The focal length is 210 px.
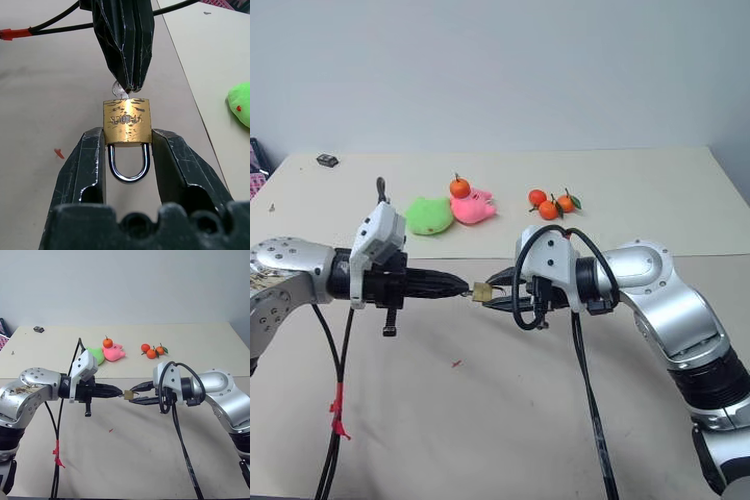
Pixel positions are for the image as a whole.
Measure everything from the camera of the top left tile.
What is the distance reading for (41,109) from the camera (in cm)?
25.4

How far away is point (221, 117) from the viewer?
1.141 ft

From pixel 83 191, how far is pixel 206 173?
1.55 inches

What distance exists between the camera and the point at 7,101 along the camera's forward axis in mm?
246

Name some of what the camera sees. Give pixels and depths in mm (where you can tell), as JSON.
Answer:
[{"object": "brass padlock", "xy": [126, 121], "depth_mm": 106}, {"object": "silvery key", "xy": [119, 90]}]

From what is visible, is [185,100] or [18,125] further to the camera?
[185,100]

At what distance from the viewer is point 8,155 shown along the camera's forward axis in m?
0.21

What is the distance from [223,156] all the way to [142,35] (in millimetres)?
249

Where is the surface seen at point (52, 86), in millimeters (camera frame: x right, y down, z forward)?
(-99, -53, 280)

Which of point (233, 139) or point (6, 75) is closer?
point (6, 75)

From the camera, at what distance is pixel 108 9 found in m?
0.10

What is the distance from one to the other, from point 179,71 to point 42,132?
27.5cm

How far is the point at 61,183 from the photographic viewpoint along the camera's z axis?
2.56 inches

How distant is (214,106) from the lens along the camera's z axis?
361mm

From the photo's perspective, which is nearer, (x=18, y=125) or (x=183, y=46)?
(x=18, y=125)

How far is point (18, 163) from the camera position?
0.21 metres

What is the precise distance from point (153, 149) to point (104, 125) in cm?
2.8

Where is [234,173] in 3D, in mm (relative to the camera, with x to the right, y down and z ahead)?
(148, 65, 287)
